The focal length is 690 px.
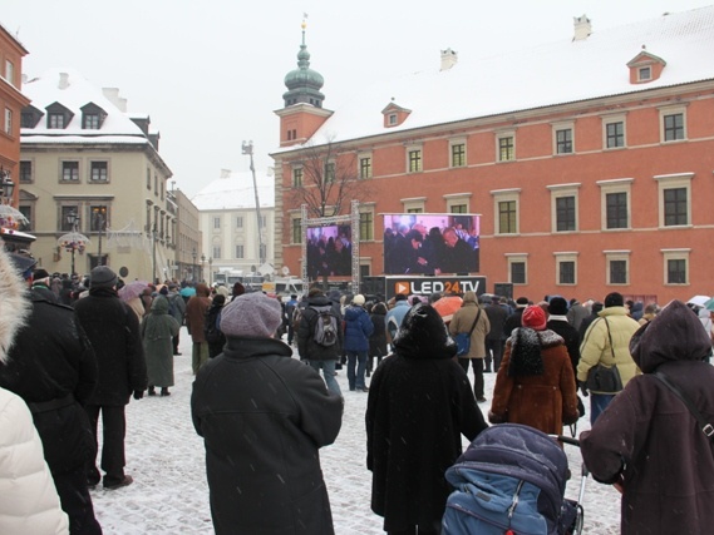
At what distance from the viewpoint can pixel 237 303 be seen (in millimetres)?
3489

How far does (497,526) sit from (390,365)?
1.53 m

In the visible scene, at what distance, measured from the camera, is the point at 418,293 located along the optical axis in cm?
2151

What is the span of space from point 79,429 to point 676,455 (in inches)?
130

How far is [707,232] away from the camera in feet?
109

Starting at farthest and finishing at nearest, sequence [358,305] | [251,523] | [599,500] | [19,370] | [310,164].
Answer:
[310,164] > [358,305] > [599,500] > [19,370] > [251,523]

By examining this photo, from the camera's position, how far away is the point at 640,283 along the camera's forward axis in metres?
34.9

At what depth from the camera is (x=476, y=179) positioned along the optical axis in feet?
135

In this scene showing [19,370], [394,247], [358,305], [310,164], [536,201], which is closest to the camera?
[19,370]

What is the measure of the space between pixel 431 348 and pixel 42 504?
268 centimetres

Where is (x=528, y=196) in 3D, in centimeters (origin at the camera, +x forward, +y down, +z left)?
(3921, -409, -982)

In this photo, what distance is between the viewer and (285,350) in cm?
347

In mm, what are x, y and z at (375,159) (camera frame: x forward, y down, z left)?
(45901, -7213, -1259)

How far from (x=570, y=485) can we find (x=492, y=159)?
35.3 meters

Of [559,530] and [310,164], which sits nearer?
[559,530]

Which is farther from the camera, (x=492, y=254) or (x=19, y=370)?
(x=492, y=254)

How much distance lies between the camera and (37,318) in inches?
168

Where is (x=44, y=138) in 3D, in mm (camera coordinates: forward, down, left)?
(45658, -8574, 20722)

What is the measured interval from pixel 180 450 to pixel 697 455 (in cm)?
612

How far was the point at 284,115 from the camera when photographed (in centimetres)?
5287

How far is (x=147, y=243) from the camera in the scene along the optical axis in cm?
4560

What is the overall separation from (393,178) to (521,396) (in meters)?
39.4

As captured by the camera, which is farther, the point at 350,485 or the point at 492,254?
the point at 492,254
